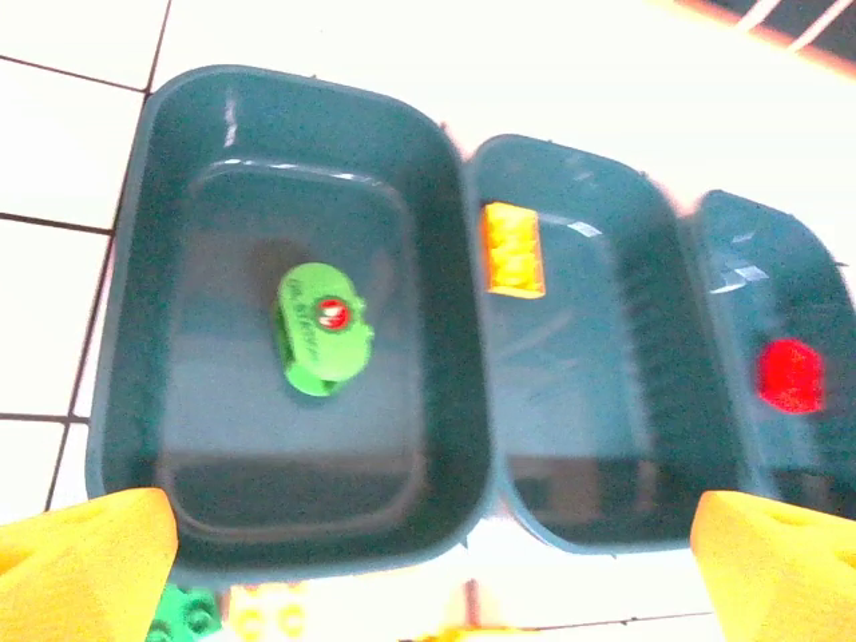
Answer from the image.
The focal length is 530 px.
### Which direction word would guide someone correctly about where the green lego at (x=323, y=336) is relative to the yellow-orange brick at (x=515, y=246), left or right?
left

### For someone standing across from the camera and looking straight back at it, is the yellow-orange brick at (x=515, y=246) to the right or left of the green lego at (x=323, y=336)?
left

